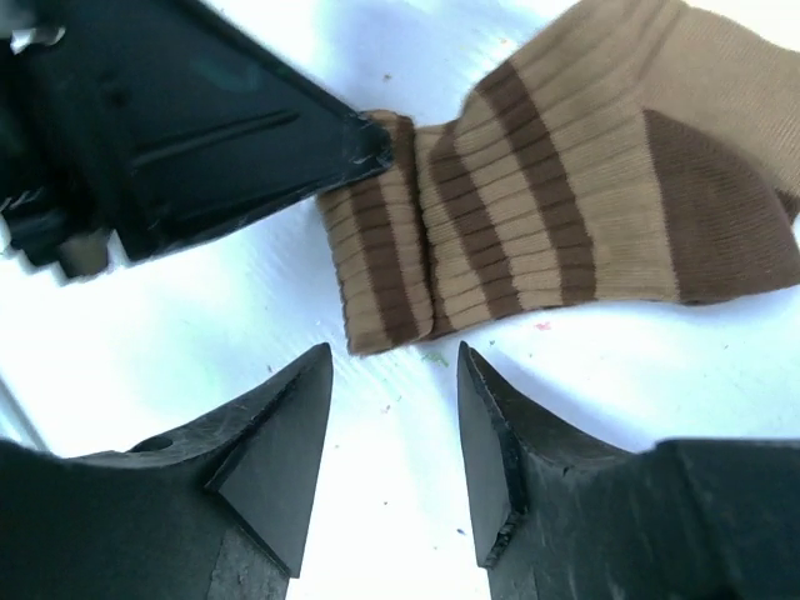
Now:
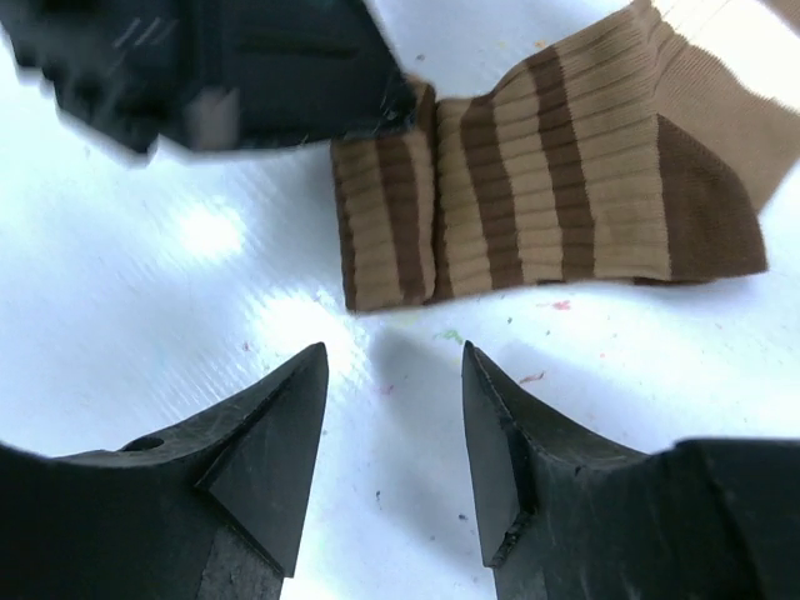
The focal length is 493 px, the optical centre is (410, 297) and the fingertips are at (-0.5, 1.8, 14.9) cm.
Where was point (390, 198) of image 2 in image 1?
[368, 245]
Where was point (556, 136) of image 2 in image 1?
[534, 153]
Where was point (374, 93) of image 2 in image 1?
[332, 146]
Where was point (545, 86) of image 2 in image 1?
[509, 105]
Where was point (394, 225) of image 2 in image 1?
[374, 272]
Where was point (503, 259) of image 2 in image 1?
[498, 288]
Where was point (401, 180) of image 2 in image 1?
[378, 225]
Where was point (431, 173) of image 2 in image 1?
[412, 210]
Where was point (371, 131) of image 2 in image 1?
[338, 183]
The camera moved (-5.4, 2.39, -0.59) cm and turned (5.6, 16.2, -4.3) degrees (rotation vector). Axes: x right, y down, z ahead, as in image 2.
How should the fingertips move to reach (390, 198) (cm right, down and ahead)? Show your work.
In image 1: (368, 245)
Lens distortion: small
With the camera's turn undone = (368, 245) rotated by (-5.6, -16.2, 4.3) degrees = (223, 283)
Disparity in x = 223 - 390 = -167 px
Pixels from centre = 223 - 410 = -187 px
Depth = (focal length * move right - pixels from centre * move ahead) / disparity = (493 * (-5.4) - (-187) * (-0.59)) / (-167) = (-2662.2 - 110.33) / (-167) = -2772.53 / (-167) = 16.6 cm
Right of the camera = (x - centre x) * depth / focal length = (390 - 410) * 16.6 / 493 = -0.7 cm
Down from the camera = (y - centre y) * depth / focal length = (198 - 297) * 16.6 / 493 = -3.3 cm
From the fingertips = (right, down, depth) - fingertips = (-0.7, -3.3, 16.6) - (-0.5, 1.8, 14.9) = (-0.2, -5.1, 1.7) cm
Would the fingertips close on that exact spot? no
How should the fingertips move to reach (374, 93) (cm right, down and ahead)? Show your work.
In image 1: (332, 146)
Lens distortion: small
With the camera's turn undone = (332, 146) rotated by (-5.6, -16.2, 4.3) degrees = (193, 176)
Disparity in x = 193 - 374 = -181 px
Pixels from centre = 193 - 410 = -217 px
Depth = (focal length * move right - pixels from centre * move ahead) / disparity = (493 * (-5.4) - (-217) * (-0.59)) / (-181) = (-2662.2 - 128.03) / (-181) = -2790.23 / (-181) = 15.4 cm
Right of the camera = (x - centre x) * depth / focal length = (374 - 410) * 15.4 / 493 = -1.1 cm
Down from the camera = (y - centre y) * depth / focal length = (93 - 297) * 15.4 / 493 = -6.4 cm
From the fingertips = (right, down, depth) - fingertips = (-1.1, -6.4, 15.4) - (-0.5, 1.8, 14.9) = (-0.6, -8.2, 0.5) cm
Would the fingertips close on that exact spot? no
